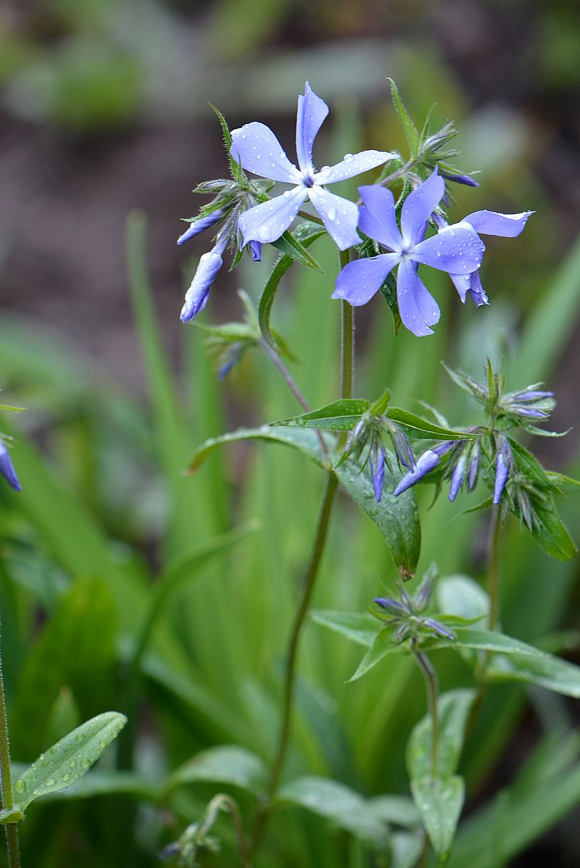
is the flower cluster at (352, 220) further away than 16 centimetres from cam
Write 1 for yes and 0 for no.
1
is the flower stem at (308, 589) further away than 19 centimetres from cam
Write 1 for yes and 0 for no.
1
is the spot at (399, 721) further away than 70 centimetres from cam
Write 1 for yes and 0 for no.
0
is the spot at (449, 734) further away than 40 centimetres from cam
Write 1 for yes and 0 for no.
0
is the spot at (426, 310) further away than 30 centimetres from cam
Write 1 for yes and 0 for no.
0
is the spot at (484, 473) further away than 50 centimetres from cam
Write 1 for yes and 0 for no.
0
